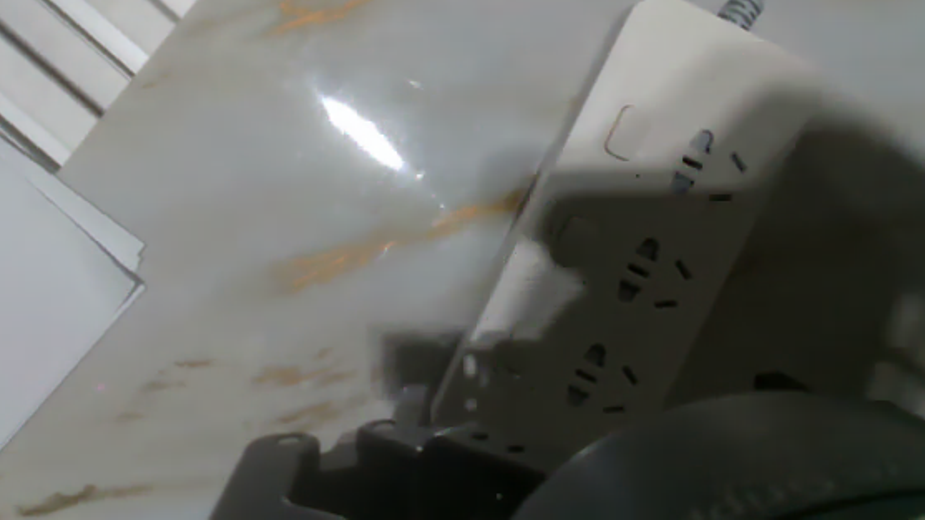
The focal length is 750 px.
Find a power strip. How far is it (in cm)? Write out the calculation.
Position in the image: (651, 188)
Edges: (530, 196), (716, 292)
Size in the image = sqrt((716 - 530)^2 + (292 - 196)^2) = 209 px
True size ≈ 7.4 cm
Depth = focal length * true size / size in the image = 750 * 7.4 / 209 = 26.6 cm
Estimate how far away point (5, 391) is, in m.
0.288
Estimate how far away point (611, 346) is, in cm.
26.7
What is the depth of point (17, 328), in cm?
28.6
